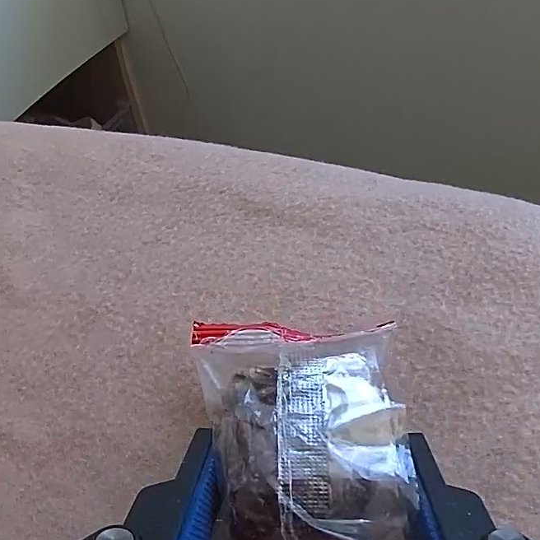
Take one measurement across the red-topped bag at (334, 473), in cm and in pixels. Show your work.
True size: about 4.1 cm
Edge pixels: (220, 477), (414, 471)
Size in the image = sqrt((414 - 220)^2 + (477 - 471)^2) = 194 px
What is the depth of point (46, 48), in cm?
51.9
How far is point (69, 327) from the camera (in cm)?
16.2
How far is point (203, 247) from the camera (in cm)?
18.0
